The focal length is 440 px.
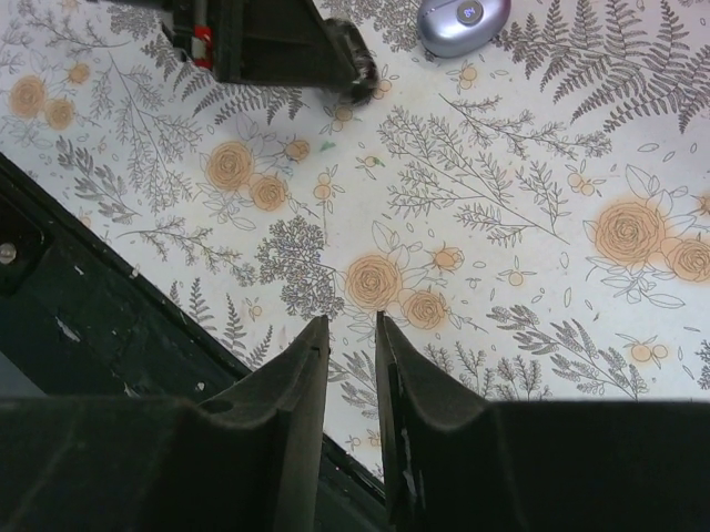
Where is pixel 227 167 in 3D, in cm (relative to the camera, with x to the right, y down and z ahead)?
(-10.1, -8.1, 34.3)

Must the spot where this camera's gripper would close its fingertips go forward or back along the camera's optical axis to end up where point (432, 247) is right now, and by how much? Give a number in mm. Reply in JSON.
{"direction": "forward", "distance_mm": 158}

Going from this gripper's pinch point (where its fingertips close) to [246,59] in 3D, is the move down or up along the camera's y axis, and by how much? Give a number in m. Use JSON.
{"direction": "up", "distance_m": 0.130}

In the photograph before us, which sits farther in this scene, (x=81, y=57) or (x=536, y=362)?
(x=81, y=57)

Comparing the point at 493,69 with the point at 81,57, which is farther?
the point at 81,57

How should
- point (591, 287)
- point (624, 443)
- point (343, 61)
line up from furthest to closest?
point (591, 287), point (343, 61), point (624, 443)

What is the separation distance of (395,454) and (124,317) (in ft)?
1.080

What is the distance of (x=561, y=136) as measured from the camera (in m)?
0.294

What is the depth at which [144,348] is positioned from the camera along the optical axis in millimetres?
349

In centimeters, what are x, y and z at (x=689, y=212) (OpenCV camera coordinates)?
(21.3, -3.7, 27.5)

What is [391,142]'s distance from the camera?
0.318 metres

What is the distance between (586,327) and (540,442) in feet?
0.942

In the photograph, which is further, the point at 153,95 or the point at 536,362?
the point at 153,95

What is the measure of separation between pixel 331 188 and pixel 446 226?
89 millimetres

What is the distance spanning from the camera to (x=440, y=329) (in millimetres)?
301

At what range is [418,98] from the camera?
316mm

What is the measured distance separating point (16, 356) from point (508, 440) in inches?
18.07

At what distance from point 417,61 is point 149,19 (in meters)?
0.236

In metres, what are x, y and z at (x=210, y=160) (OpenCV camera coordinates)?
(-0.116, -0.089, 0.347)

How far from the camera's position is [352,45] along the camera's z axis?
0.302 m

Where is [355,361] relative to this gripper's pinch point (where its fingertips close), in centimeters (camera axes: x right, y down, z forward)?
(0.1, 4.6, 16.2)

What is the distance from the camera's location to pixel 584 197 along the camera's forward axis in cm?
28.9

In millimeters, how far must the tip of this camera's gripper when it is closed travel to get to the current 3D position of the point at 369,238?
173

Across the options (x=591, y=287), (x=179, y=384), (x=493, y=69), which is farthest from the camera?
(x=179, y=384)

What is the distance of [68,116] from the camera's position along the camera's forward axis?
379mm

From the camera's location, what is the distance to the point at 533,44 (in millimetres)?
303

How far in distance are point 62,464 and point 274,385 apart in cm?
5.7
